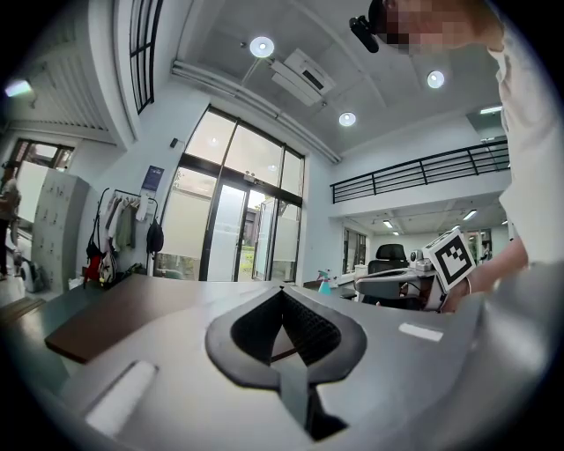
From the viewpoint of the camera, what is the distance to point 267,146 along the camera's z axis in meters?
3.607

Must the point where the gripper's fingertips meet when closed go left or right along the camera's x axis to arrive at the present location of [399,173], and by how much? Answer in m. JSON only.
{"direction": "right", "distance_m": 3.307}

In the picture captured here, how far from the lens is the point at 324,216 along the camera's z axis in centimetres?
435.3

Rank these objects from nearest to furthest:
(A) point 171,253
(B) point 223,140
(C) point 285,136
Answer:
(A) point 171,253 → (B) point 223,140 → (C) point 285,136

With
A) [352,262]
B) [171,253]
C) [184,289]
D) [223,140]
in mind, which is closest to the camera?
[184,289]

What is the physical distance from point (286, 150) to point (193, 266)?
4.157 meters

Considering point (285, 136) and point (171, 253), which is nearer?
point (171, 253)

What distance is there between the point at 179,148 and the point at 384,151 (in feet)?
17.720

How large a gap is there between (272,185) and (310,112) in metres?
2.837

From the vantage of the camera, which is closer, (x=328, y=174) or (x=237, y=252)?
(x=237, y=252)

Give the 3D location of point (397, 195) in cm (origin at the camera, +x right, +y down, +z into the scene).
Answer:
(307.5, -67.2, 283.1)

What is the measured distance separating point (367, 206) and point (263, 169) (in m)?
3.138

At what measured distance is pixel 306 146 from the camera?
161.94 inches

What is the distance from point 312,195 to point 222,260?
3.142 metres

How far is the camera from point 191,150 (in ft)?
7.722

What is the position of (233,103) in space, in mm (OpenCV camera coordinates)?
(-1210, -3019, 2632)

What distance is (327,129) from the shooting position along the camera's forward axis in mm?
4007

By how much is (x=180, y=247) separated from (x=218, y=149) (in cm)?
231.9

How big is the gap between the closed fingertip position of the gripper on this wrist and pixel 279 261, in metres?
3.558

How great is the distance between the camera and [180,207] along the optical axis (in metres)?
2.216

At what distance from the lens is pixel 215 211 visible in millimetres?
2610

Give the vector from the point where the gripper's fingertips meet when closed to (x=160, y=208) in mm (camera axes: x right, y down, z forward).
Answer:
(-2090, -279, 1724)

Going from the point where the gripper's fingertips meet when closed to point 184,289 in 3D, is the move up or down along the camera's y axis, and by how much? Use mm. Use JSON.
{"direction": "down", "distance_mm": 333}

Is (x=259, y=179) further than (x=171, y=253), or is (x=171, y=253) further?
(x=259, y=179)

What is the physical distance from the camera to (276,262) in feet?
11.262

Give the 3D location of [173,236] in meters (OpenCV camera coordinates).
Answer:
(-2.037, 0.286, 2.099)

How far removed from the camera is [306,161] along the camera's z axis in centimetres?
435.3
